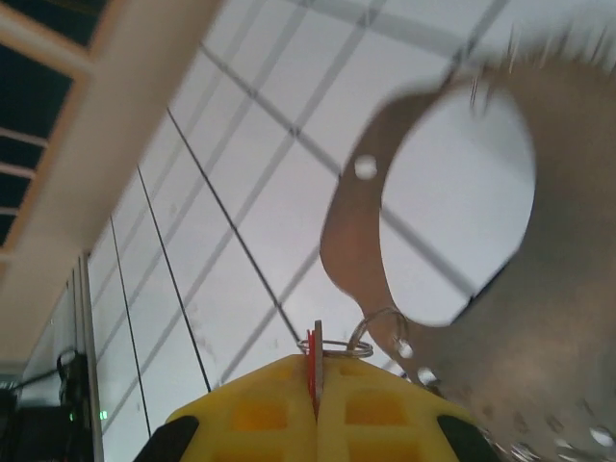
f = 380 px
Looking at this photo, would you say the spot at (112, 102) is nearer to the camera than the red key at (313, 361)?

No.

